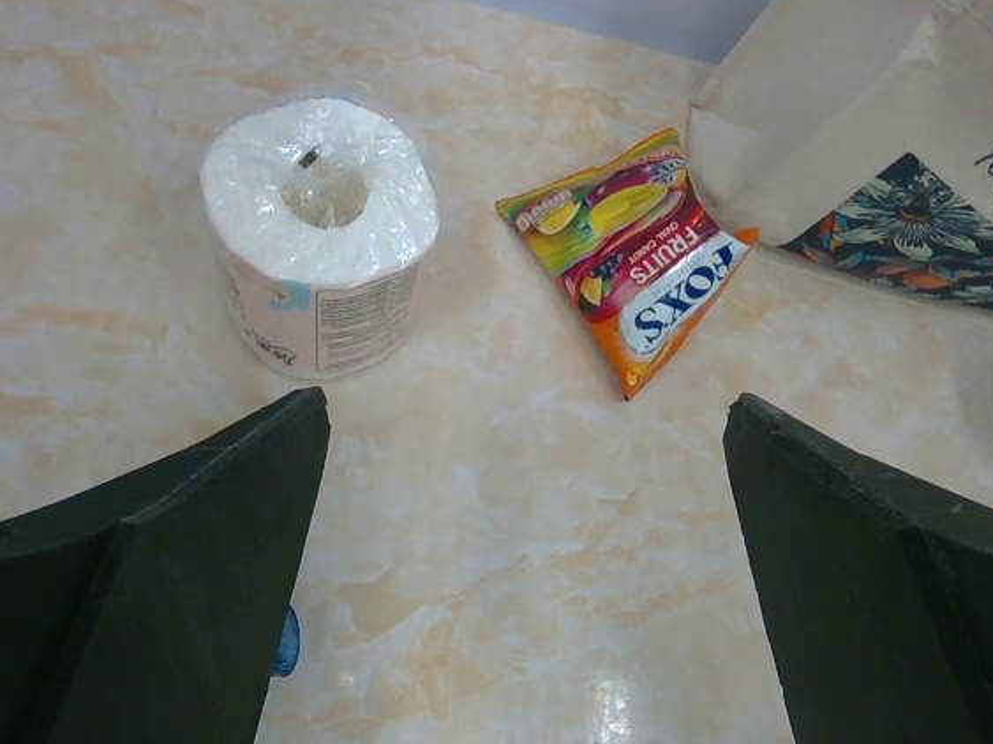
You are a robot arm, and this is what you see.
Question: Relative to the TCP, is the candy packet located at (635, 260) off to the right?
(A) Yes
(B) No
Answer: A

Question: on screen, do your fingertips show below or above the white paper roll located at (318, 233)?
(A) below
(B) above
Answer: A

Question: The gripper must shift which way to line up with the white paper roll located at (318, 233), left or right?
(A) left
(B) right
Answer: A

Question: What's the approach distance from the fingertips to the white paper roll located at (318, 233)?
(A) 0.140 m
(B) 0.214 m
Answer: A

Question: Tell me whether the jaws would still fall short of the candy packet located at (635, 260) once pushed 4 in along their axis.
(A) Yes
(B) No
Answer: A

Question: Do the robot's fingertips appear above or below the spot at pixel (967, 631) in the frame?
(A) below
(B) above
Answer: B

